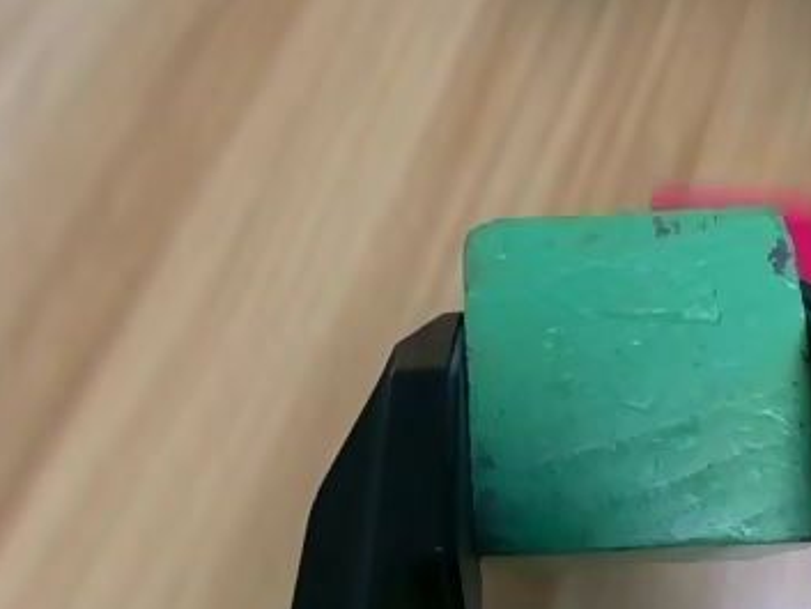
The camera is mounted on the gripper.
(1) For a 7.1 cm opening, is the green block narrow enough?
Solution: yes
